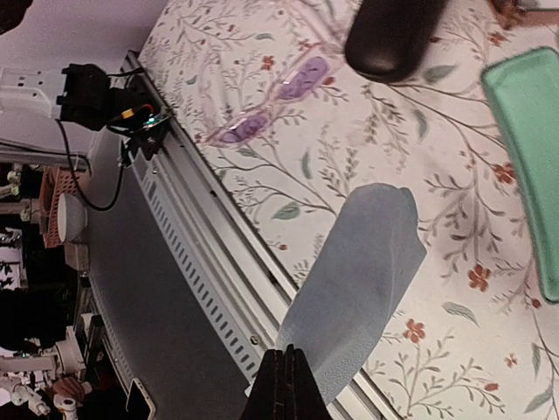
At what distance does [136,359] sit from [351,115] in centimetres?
54.3

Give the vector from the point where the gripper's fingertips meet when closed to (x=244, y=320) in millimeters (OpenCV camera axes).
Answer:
(-39, 64, 201)

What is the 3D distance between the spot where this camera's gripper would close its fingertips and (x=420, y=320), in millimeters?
147

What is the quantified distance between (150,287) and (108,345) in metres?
0.319

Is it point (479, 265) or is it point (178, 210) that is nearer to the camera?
point (479, 265)

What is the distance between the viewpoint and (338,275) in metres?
0.123

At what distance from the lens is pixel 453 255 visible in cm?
18.3

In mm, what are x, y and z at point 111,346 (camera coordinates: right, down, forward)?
(-386, 313, 554)

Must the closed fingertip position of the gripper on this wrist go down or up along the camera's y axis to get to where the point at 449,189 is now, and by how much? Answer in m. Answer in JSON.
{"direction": "up", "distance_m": 0.065}

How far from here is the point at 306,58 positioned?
0.261 m

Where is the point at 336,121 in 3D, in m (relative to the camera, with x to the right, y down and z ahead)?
(0.047, -0.073, 0.241)

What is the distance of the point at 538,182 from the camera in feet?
0.474

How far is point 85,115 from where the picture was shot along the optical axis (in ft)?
1.119

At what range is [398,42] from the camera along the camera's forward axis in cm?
17.6

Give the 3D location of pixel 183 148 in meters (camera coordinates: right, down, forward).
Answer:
(-0.127, -0.078, 0.372)

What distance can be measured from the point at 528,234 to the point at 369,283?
0.126 metres

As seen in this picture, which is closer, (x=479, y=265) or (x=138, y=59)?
(x=479, y=265)

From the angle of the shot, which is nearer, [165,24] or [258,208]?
[258,208]

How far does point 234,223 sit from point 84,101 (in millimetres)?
270

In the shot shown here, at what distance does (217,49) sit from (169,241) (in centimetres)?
26.1

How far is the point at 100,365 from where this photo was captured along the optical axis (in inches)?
27.64

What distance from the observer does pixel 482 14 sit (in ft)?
0.527

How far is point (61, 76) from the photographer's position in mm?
305

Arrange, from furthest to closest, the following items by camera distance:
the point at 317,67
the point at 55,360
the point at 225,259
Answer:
the point at 55,360 → the point at 225,259 → the point at 317,67

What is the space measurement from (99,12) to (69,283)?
3.073m

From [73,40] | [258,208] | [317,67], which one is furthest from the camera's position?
[73,40]

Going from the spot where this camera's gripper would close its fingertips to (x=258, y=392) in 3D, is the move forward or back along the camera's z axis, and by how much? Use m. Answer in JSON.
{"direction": "back", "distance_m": 0.026}
